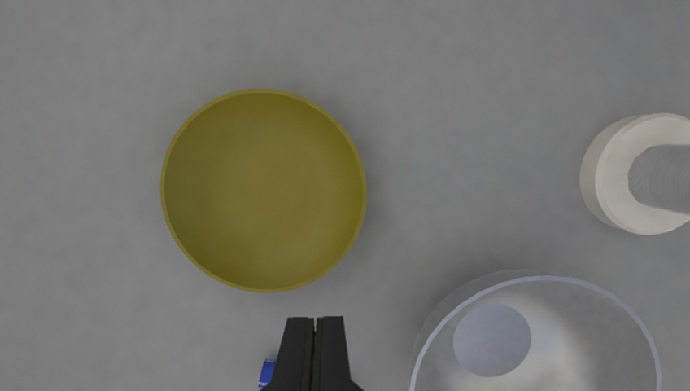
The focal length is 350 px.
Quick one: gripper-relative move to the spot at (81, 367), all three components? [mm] left 207 mm, down 156 mm, forward 108 mm
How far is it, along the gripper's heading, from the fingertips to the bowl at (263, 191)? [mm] 149 mm
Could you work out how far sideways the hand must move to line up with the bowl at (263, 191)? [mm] left 49 mm
